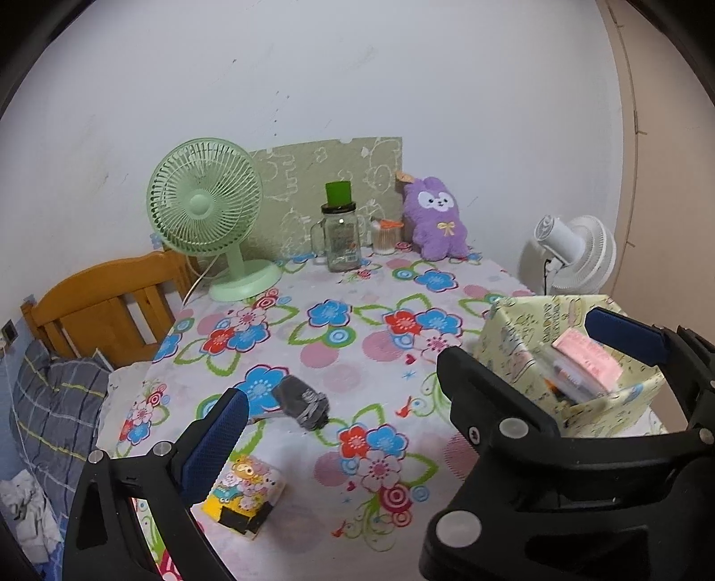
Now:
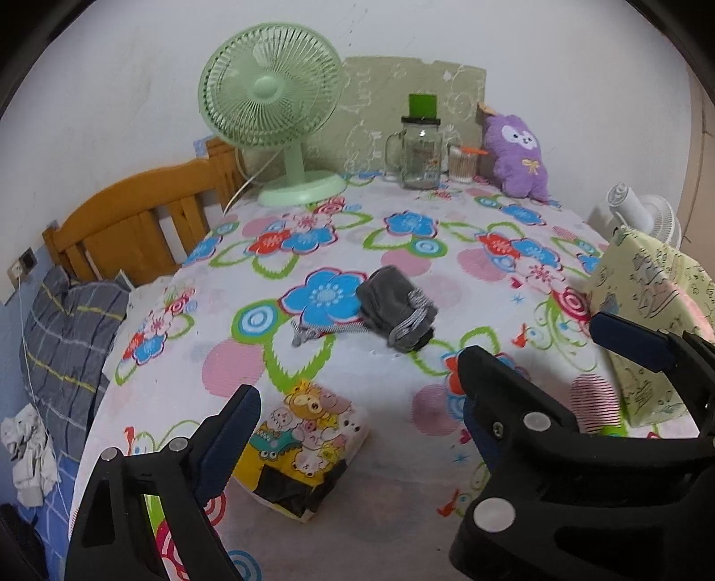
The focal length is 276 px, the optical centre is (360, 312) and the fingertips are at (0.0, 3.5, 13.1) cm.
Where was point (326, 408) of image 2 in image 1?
[256, 472]
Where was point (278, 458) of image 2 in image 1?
[230, 502]
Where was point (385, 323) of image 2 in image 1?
[291, 414]
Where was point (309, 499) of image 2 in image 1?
[249, 525]
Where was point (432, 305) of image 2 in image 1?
[323, 398]
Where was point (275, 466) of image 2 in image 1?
[228, 506]
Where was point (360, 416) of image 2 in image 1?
[275, 475]
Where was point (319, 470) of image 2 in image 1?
[253, 507]
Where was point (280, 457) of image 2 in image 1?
[231, 501]
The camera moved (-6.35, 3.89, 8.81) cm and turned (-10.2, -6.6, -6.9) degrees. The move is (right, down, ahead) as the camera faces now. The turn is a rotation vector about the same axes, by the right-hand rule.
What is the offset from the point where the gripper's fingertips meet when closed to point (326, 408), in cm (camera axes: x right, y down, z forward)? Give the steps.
Same point in image 1: (256, 472)
Lens distortion: too large to triangulate
Depth ≈ 14.6 cm
Right of the camera ≈ -1.9 cm
Down from the camera ≈ 5.4 cm
From the fingertips = (right, down, depth) − fingertips = (-1.9, 5.4, 14.6) − (0.0, 3.5, 13.1) = (-1.9, 1.9, 1.5) cm
Is that point where the fingertips would close? no
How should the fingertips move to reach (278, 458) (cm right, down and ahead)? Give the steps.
Same point in image 1: (230, 502)
Lens distortion: too large to triangulate
Depth ≈ 12.4 cm
Right of the camera ≈ -4.3 cm
Down from the camera ≈ 7.6 cm
From the fingertips = (right, down, depth) − fingertips = (-4.3, 7.6, 12.4) − (0.0, 3.5, 13.1) = (-4.3, 4.1, -0.7) cm
Is that point where the fingertips would close? no
